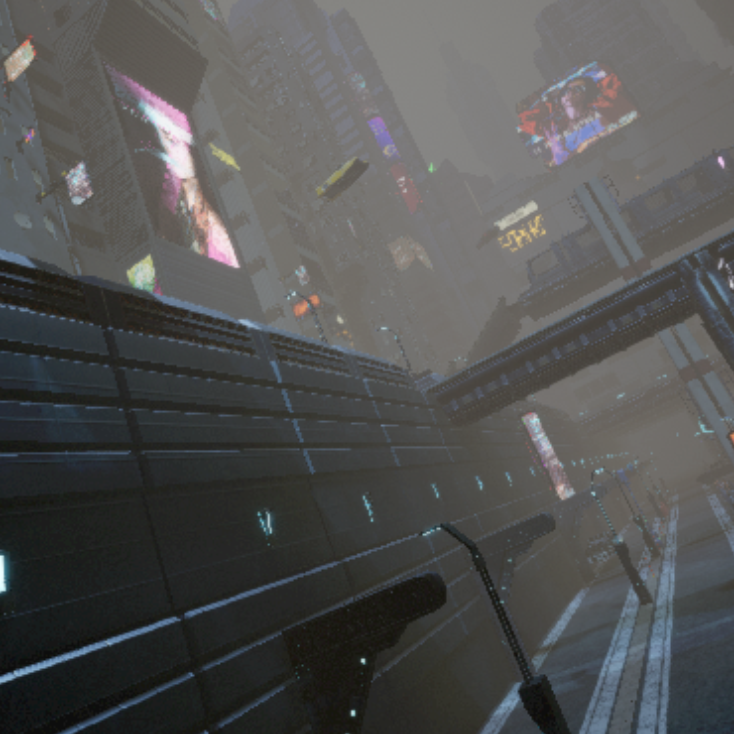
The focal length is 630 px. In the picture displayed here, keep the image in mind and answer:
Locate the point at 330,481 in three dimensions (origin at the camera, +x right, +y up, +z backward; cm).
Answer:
(-104, -331, -1882)

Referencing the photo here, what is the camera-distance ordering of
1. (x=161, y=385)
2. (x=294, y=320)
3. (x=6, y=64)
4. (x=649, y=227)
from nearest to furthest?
(x=161, y=385)
(x=6, y=64)
(x=649, y=227)
(x=294, y=320)

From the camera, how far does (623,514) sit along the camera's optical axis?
6593cm

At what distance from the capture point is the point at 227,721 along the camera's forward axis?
11.5 meters

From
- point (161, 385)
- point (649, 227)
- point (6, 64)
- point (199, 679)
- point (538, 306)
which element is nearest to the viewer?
point (199, 679)

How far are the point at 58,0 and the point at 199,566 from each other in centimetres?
4602

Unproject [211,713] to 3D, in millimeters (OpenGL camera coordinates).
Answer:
(-2665, -5960, -11324)

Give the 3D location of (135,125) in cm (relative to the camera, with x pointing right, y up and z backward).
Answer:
(-1912, 2014, -5261)

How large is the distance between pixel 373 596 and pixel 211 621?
3125mm

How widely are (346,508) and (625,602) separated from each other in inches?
664

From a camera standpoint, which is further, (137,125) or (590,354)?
(137,125)

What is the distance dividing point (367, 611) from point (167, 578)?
3934mm

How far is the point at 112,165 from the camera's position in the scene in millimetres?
39152

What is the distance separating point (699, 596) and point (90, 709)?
877 inches

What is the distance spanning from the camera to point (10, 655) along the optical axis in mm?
9109

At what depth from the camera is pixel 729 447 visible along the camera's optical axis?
45.2 m

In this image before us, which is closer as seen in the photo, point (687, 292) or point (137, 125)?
point (687, 292)

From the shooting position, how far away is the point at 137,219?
3765 cm

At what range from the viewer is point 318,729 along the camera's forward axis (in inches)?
514

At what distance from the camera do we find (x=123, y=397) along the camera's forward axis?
1305 centimetres

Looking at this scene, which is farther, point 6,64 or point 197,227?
point 197,227

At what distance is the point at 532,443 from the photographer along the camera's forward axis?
143 feet

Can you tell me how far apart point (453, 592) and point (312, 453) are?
25.8ft
